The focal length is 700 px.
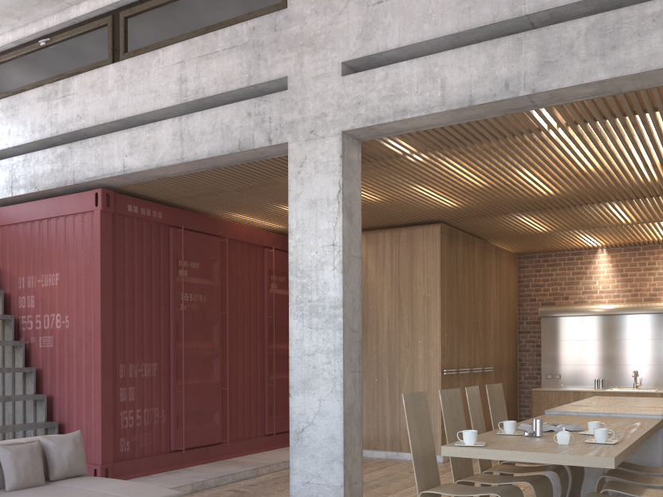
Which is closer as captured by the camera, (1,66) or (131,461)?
(131,461)

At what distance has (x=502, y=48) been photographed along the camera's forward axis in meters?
5.26

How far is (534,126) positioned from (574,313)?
6678 millimetres

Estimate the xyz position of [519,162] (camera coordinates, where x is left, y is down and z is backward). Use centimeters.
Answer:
(-177, -79, -684)

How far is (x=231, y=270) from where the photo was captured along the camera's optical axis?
9231 millimetres

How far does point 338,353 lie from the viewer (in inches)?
221

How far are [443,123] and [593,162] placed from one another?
6.52ft

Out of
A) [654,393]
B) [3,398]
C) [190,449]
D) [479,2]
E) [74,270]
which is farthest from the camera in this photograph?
[654,393]

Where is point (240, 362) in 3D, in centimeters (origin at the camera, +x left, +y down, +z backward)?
(121, 151, -920)

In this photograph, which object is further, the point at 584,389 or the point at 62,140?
the point at 584,389

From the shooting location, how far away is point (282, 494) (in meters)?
6.97

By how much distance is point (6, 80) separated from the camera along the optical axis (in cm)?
842

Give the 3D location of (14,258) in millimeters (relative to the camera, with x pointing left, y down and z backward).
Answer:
(3648, 121, -8064)

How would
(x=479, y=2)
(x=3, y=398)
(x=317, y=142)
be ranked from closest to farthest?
(x=479, y=2) < (x=317, y=142) < (x=3, y=398)

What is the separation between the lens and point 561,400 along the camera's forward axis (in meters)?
11.2

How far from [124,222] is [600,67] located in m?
4.99

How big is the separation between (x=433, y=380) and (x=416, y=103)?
187 inches

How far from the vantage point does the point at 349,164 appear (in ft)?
19.5

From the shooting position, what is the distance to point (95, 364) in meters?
7.19

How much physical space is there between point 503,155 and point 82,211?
4.33 meters

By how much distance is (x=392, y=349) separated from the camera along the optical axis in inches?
380

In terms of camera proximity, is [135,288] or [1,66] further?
[1,66]

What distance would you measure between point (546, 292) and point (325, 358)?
7.97 m
